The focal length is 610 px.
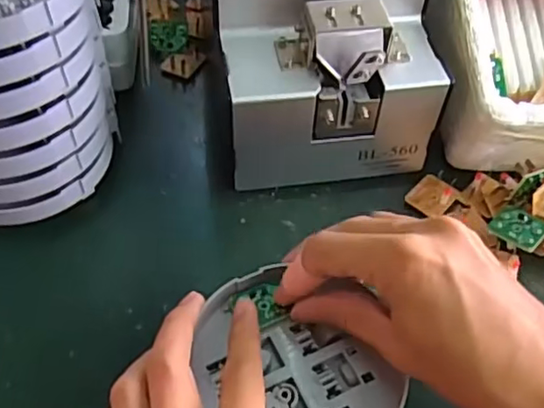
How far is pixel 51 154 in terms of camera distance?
1.097ft

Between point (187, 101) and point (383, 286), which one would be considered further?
point (187, 101)

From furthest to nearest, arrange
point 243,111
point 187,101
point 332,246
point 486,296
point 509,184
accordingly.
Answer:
1. point 187,101
2. point 509,184
3. point 243,111
4. point 332,246
5. point 486,296

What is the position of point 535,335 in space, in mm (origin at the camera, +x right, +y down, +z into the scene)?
(105, 52, 239)

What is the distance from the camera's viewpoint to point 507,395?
23.3 cm

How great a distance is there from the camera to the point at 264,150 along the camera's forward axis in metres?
0.350

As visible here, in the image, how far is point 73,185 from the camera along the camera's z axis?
351 millimetres

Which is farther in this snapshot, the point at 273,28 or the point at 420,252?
the point at 273,28

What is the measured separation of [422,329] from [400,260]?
0.097 ft

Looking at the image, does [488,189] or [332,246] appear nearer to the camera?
[332,246]

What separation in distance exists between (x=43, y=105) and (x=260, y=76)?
0.369 ft

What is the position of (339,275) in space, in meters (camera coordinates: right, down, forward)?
(0.030, 0.031, 0.269)

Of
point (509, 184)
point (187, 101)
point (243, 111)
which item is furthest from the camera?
point (187, 101)

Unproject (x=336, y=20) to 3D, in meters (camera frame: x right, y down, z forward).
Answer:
(0.034, -0.096, 0.320)

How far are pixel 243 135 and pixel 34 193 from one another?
122mm

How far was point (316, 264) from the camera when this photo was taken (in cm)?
27.6

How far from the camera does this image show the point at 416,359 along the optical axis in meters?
0.258

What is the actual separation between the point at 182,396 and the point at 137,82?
25.3cm

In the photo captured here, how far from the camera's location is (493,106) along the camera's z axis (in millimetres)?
328

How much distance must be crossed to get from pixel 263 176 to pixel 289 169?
16mm

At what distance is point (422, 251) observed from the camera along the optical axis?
24.7 centimetres

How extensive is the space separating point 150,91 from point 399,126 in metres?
0.187

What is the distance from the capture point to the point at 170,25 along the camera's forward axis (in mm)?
464
